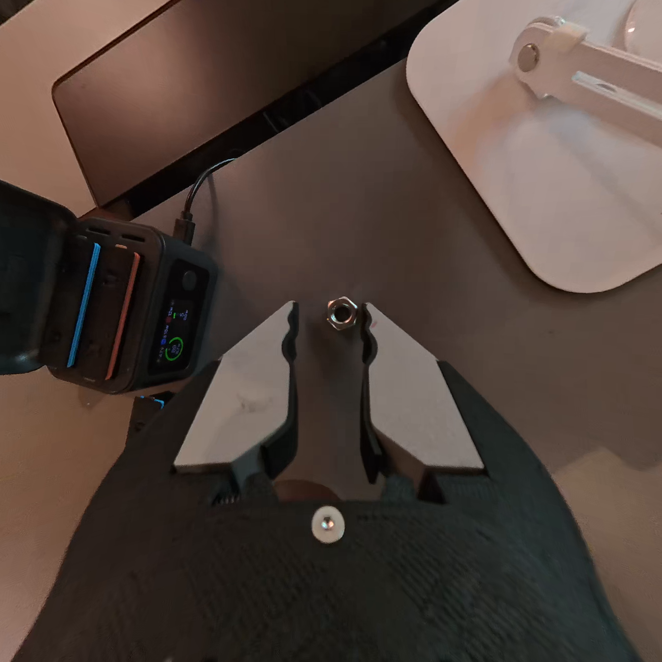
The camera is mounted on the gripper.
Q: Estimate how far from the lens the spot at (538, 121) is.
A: Its depth is about 141 millimeters.
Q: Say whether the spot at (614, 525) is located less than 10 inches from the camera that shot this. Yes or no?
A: yes
